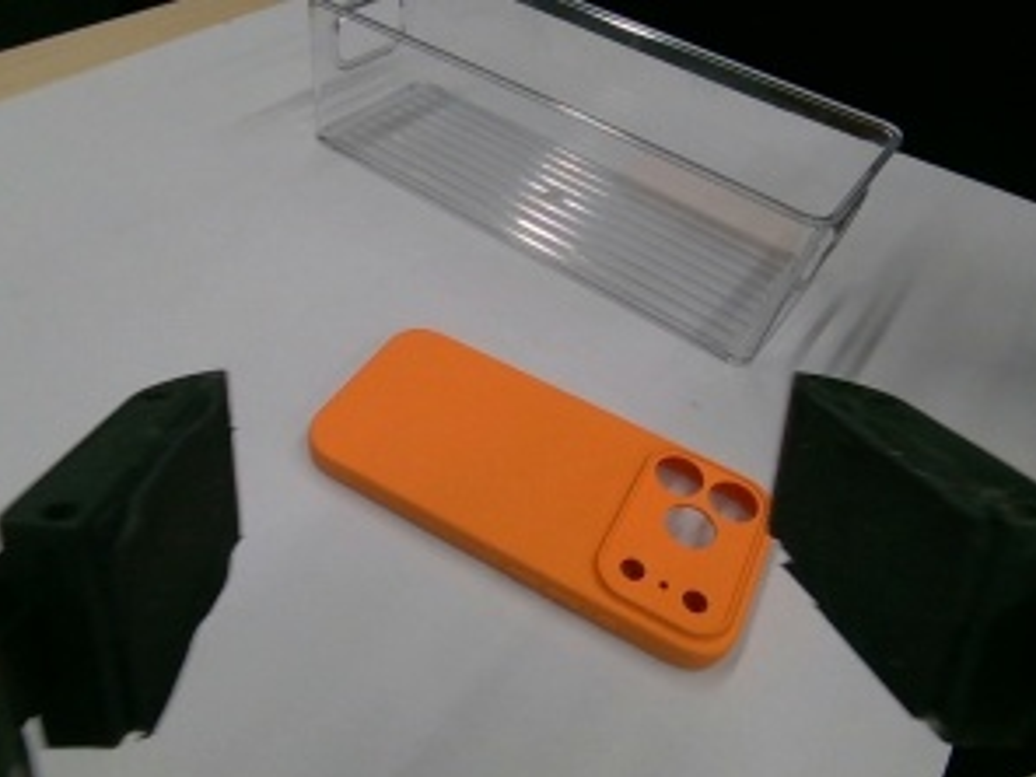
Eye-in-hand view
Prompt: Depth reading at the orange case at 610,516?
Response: The image puts the orange case at 610,516 at a depth of 24.9cm.

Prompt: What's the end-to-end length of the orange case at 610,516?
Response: The real-world length of the orange case at 610,516 comes to approximately 15.2cm.

